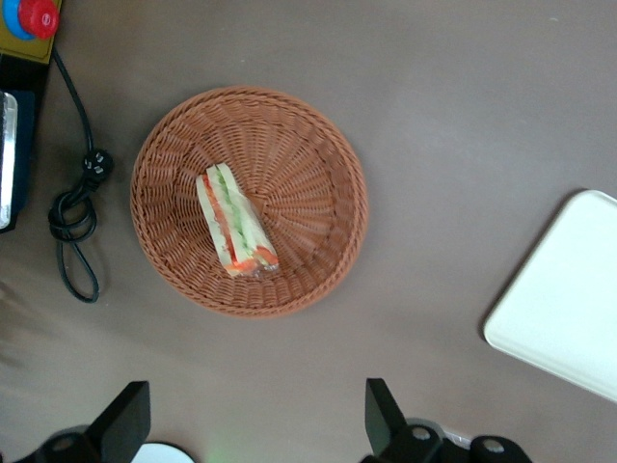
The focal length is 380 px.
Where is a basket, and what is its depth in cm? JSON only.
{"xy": [329, 144], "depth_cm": 45.0}
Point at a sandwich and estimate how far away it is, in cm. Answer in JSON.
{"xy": [236, 220], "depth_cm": 42.5}
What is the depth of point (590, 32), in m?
0.46
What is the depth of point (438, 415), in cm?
61.6
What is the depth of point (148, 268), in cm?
54.6
